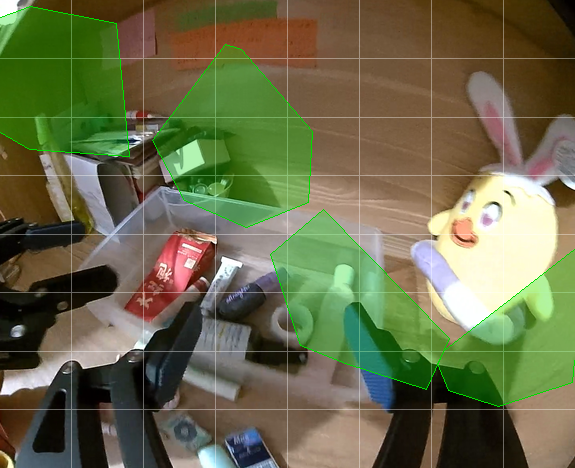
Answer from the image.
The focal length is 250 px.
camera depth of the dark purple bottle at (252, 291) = 22.4 cm
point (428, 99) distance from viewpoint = 21.8 cm
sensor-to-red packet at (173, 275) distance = 24.7 cm
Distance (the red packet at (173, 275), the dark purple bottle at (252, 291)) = 9.6 cm
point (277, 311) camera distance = 21.0 cm
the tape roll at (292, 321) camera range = 21.1 cm
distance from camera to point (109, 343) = 18.8 cm
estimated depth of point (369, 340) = 8.3 cm
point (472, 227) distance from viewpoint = 18.6 cm
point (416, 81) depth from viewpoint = 21.1 cm
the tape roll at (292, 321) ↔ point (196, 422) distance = 12.4 cm
